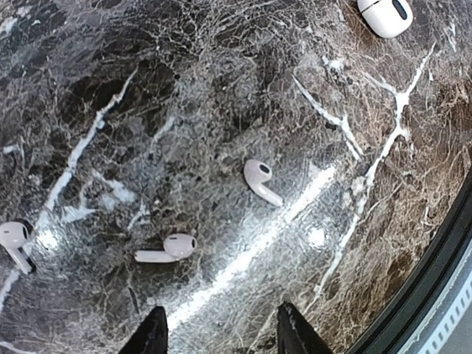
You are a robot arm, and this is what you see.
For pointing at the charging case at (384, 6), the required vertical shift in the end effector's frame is up.
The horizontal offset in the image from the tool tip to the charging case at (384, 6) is 12.4 cm to the right.
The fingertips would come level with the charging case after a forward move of 14.3 cm.
